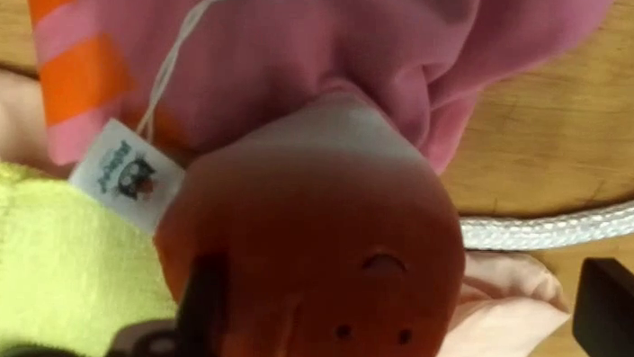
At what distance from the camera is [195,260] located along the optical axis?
150 mm

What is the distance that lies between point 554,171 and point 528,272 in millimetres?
48

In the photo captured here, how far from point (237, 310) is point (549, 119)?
6.59 inches

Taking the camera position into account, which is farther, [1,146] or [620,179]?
[620,179]

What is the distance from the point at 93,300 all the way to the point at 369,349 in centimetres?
9.2

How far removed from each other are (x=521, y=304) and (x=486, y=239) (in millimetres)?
31

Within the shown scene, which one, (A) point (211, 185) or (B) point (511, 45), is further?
(B) point (511, 45)

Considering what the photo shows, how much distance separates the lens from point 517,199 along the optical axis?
0.284 metres

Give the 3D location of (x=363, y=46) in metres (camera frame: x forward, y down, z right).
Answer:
(0.175, -0.035, 0.012)

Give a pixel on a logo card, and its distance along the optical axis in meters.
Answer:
[128, 174], 0.156 meters

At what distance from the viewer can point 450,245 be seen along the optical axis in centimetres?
14.7

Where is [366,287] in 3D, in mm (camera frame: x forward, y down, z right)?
(144, 24, 11)

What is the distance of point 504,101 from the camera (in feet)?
0.836

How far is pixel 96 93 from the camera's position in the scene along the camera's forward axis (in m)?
0.164

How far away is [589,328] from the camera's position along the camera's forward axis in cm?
15.8

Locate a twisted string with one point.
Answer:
(173, 54)

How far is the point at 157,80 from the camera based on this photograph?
16.4cm

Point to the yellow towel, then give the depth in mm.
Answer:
[59, 274], 191 mm

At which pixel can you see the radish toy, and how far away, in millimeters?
(320,228), 143 millimeters

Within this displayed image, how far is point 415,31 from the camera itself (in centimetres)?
17.7

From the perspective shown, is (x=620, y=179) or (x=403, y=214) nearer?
(x=403, y=214)
